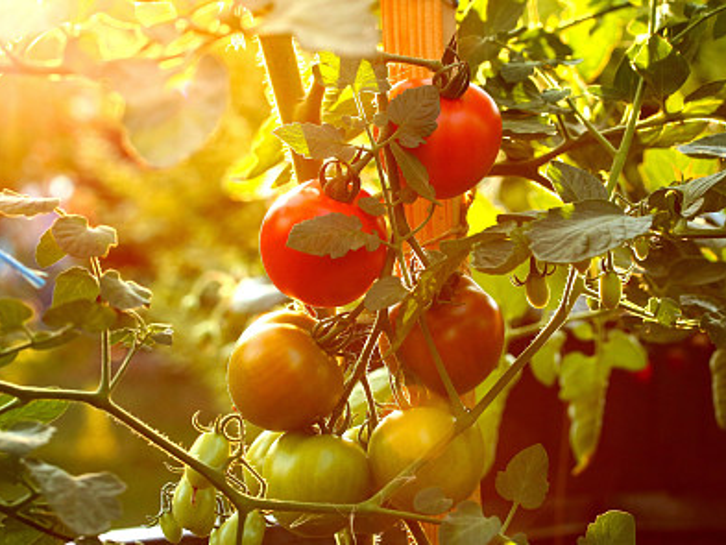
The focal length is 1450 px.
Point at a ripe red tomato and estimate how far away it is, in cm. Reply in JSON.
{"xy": [314, 266], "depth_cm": 80.7}
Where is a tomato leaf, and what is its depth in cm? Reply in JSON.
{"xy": [584, 231], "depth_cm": 75.8}
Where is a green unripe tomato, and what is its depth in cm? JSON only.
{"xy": [207, 455], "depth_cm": 81.3}
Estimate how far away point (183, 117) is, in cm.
65.6
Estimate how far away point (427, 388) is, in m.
0.833
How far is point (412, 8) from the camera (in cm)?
96.4
